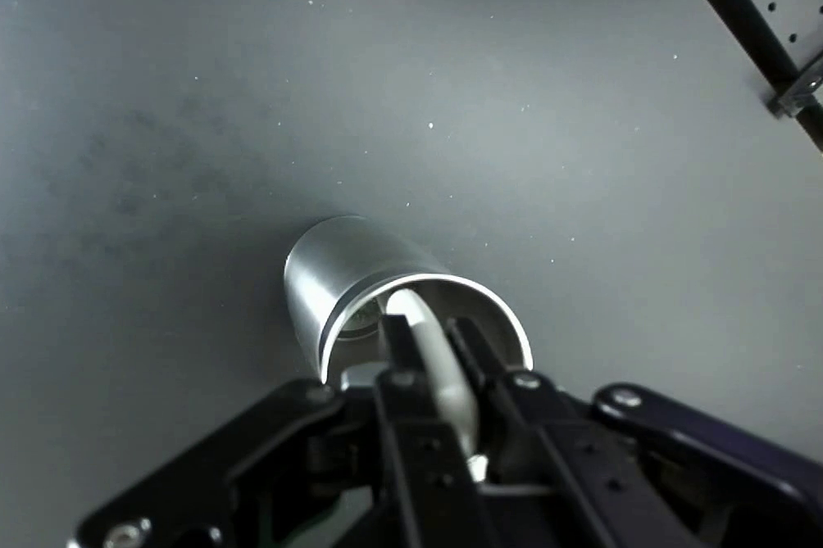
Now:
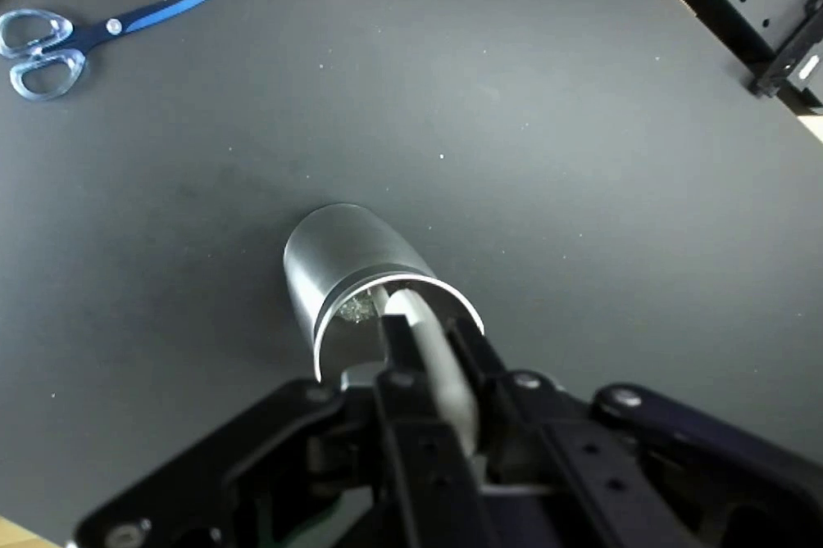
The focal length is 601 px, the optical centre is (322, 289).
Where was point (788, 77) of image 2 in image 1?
[814, 93]
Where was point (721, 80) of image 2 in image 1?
[741, 92]
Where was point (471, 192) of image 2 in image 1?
[459, 171]
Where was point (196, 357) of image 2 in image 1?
[123, 312]
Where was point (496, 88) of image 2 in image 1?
[500, 59]
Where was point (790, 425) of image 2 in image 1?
hidden
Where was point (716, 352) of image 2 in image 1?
[705, 395]
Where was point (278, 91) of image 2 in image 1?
[260, 21]
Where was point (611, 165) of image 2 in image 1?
[614, 166]
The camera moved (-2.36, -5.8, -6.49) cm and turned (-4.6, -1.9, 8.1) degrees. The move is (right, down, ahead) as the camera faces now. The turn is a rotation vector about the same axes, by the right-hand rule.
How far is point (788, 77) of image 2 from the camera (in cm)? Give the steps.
In image 1: (814, 93)
Lens distortion: small
Without the rotation = (814, 93) rotated by (4.6, 1.9, -8.1) degrees = (828, -43)
Parallax in y = -43 − 77 = -120 px
Pixels from centre = -43 − 289 = -332 px
Depth = (focal length × move down − pixels from centre × move ahead) ÷ parallax = (601 × (-5.8) − (-332) × (-6.49)) ÷ (-120) = (-3485.8 − 2154.68) ÷ (-120) = -5640.48 ÷ (-120) = 47.0 cm
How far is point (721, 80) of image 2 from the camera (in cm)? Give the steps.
In image 1: (741, 92)
Lens distortion: small
Without the rotation = (741, 92) rotated by (4.6, 1.9, -8.1) degrees = (749, -31)
Parallax in y = -31 − 80 = -111 px
Pixels from centre = -31 − 289 = -320 px
Depth = (focal length × move down − pixels from centre × move ahead) ÷ parallax = (601 × (-5.8) − (-320) × (-6.49)) ÷ (-111) = (-3485.8 − 2076.8) ÷ (-111) = -5562.6 ÷ (-111) = 50.1 cm
